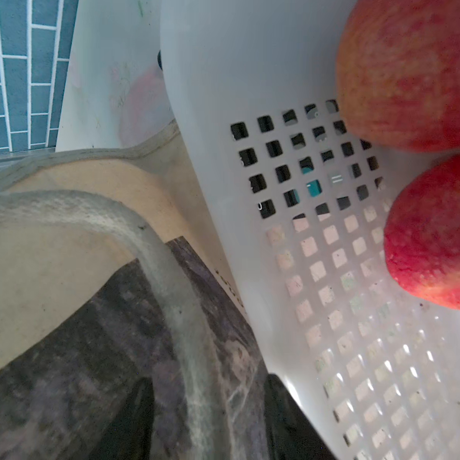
**Which way is the white basket seen at (x=406, y=377), left or right of the gripper jaws? Tell me briefly.**
Right, as far as I can tell.

**Along the gripper's pointing direction, how far is the fingertip plane from the white basket seen at (x=406, y=377) (m)? Tell me briefly.**
0.019 m in the pointing direction.

